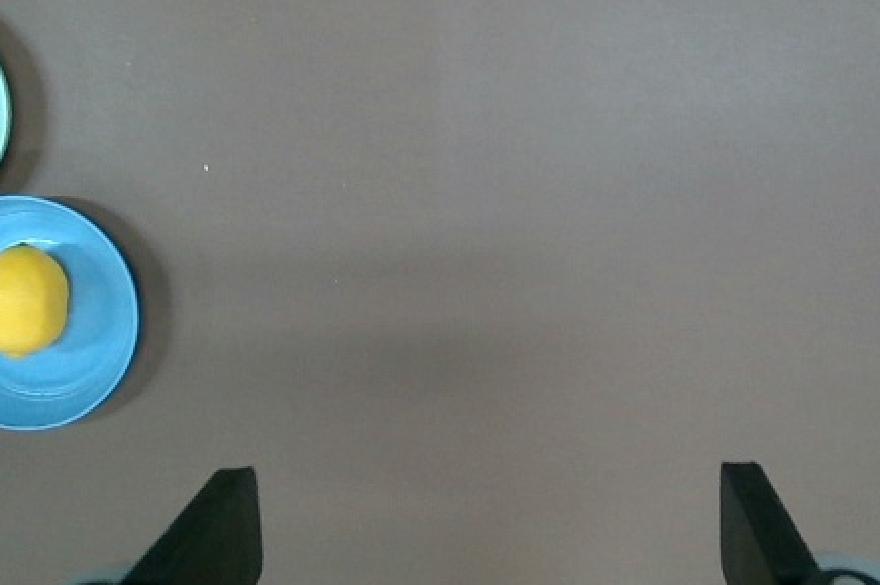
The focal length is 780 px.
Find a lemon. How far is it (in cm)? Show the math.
Location: (19, 307)
Edges: (21, 245), (21, 356)
Apparent size = 356 - 245 = 111 px
True size ≈ 8.8 cm
Depth = focal length * true size / apparent size = 780 * 8.8 / 111 = 61.8 cm
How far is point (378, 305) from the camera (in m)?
0.661
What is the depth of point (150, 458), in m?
0.675
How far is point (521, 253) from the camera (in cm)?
65.5
